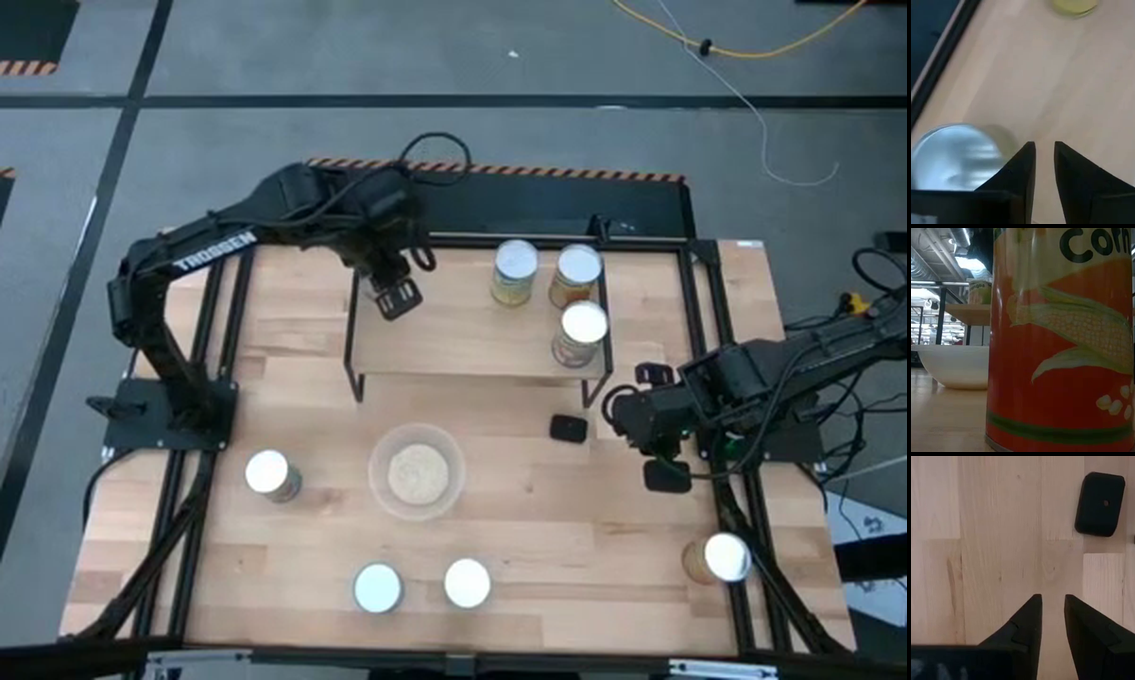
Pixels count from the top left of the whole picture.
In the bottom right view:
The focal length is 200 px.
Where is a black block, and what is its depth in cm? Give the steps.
Position in the image: (1101, 504)
Edges: (1093, 534), (1105, 473)
Apparent span = √((1105 − 1093)² + (534 − 473)²) = 62 px
Real span ≈ 6.2 cm
Distance = focal length × real span / apparent span = 200 × 6.2 / 62 = 20.0 cm
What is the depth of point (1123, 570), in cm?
23.1
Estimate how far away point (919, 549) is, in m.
0.238
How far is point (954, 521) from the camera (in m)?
0.232
